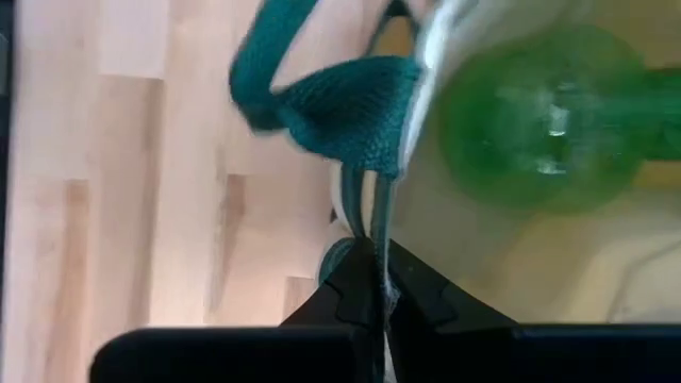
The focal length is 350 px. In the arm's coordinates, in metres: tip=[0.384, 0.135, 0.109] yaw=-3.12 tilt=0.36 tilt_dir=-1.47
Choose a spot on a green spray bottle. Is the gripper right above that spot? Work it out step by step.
Green spray bottle: at (543, 117)
Spot straight below the gripper: (367, 219)
Gap right in the picture ≈ 0.113 m
Gap up in the picture ≈ 0.067 m
Picture right, in the arm's axes = (cos(yaw), sin(yaw)) = (cos(-3.12), sin(-3.12)) = (-1.000, -0.022)
Picture up, in the arm's axes = (-sin(yaw), cos(yaw)) = (0.022, -1.000)
Move = gap right · picture right + gap up · picture up = 0.113 · (-1.000, -0.022) + 0.067 · (0.022, -1.000) = (-0.112, -0.069) m
Goal = tip + move = (0.384, 0.135) + (-0.112, -0.069) = (0.272, 0.066) m
Distance to move = √((-0.112)² + (-0.069)²) = 0.132 m
Lined up (within 0.02 m)? 0.132 ≥ 0.02, so no
